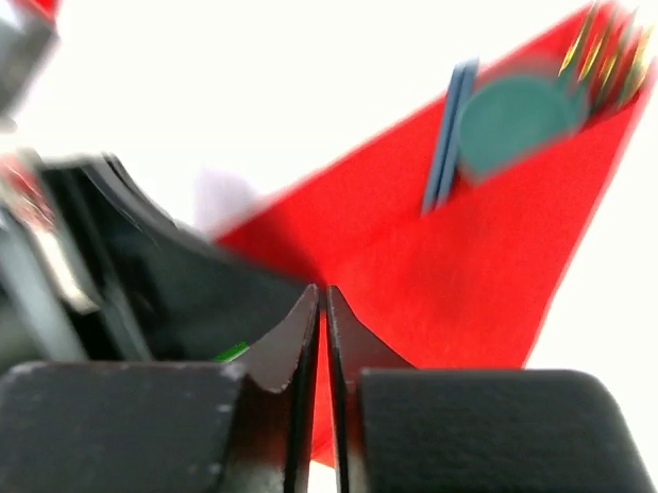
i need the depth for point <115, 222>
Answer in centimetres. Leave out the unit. 15.3
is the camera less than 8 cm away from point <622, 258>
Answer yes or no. No.
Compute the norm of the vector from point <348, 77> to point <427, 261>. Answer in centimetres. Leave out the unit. 8.9
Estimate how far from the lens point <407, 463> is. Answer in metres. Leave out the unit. 0.029
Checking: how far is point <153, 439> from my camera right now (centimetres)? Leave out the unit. 3.0
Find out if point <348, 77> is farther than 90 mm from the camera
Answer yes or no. Yes.
